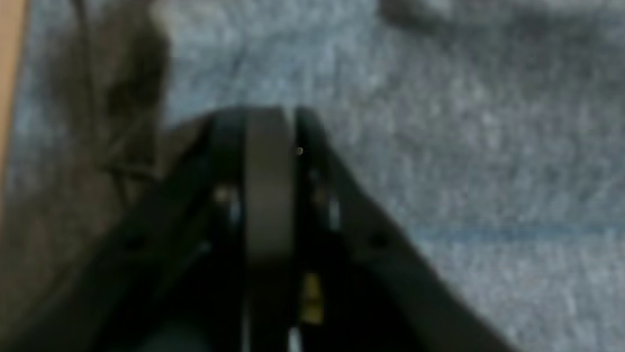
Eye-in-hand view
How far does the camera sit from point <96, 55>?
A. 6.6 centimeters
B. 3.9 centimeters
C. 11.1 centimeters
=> C
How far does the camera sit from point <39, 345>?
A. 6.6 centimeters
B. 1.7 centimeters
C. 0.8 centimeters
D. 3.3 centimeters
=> A
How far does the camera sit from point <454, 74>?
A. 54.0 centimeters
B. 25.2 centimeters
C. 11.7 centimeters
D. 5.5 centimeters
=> C
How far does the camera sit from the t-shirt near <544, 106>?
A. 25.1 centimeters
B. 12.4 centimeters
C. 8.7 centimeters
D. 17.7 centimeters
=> B
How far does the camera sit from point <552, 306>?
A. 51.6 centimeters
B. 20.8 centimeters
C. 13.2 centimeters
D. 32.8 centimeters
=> C
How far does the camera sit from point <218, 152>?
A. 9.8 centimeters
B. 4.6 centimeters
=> A
